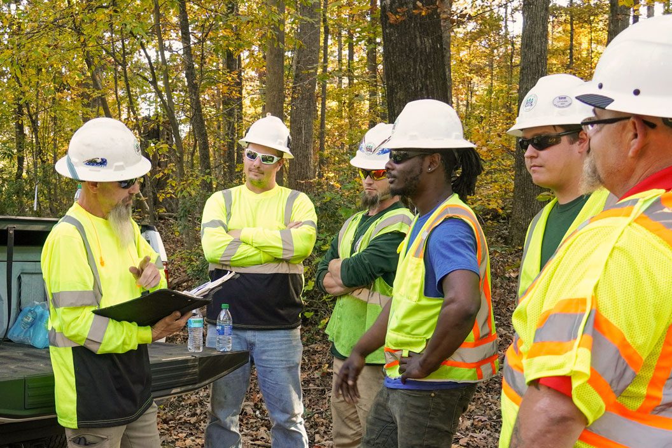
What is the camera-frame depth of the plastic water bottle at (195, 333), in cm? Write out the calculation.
Edge pixels: (195, 309), (195, 352)
Real span across the line of sight ≈ 34.8 cm
Span in pixels = 352 - 309 = 43 px
Focal length ≈ 640 px
Distance from the camera = focal length * real span / span in pixels = 640 * 34.8 / 43 = 518.0 cm
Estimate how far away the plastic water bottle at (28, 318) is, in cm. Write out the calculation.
Edge pixels: (35, 305), (24, 329)
Real span across the line of sight ≈ 21.7 cm
Span in pixels = sqrt((35 - 24)^2 + (329 - 305)^2) = 26 px
Distance from the camera = focal length * real span / span in pixels = 640 * 21.7 / 26 = 534.2 cm
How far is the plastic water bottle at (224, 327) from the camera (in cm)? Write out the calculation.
Edge pixels: (224, 303), (224, 351)
Real span across the line of sight ≈ 37.3 cm
Span in pixels = 351 - 303 = 48 px
Distance from the camera = focal length * real span / span in pixels = 640 * 37.3 / 48 = 497.3 cm
